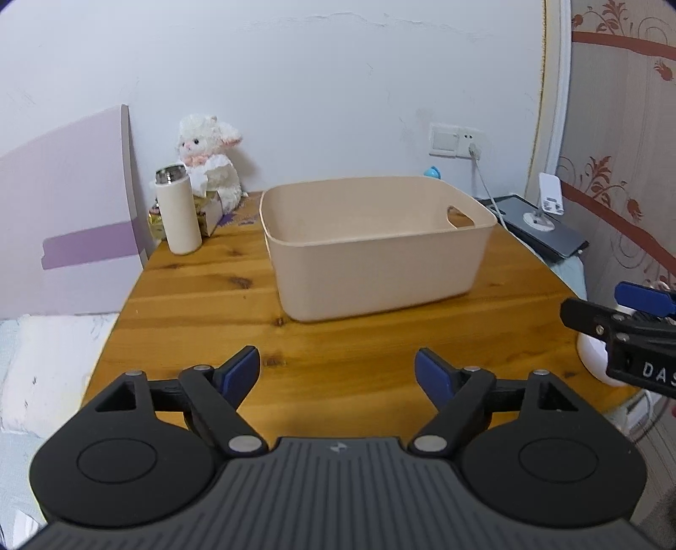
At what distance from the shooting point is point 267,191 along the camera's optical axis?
0.43 metres

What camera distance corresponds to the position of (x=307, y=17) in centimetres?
53.8

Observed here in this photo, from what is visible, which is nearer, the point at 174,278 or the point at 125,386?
the point at 125,386

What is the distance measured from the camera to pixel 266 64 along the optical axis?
591mm

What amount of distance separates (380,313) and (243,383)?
0.29 meters

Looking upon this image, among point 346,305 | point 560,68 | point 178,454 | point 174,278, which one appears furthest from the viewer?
point 560,68

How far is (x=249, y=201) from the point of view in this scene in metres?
0.71

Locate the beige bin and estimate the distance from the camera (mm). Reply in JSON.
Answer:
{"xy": [377, 249], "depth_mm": 318}

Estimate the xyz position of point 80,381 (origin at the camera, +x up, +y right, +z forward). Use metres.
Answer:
(-0.248, -0.606, 0.522)

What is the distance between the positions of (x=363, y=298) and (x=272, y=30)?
63.4 cm

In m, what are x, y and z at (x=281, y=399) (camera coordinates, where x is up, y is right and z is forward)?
(-0.121, -0.057, 0.290)

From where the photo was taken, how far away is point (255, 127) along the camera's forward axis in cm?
67.5

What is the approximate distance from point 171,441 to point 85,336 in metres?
0.88

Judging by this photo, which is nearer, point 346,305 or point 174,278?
point 346,305

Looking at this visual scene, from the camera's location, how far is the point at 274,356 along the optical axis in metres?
0.33

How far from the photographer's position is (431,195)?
50.2 cm

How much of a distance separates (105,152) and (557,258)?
1114mm

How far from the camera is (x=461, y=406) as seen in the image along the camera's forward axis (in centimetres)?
7.4
